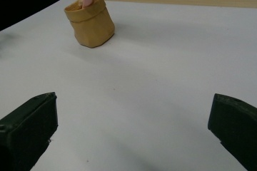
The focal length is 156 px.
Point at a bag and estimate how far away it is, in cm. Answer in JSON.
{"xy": [91, 24], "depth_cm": 28.0}
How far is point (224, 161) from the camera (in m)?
0.135
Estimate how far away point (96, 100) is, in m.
0.217
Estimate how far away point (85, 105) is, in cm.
21.5
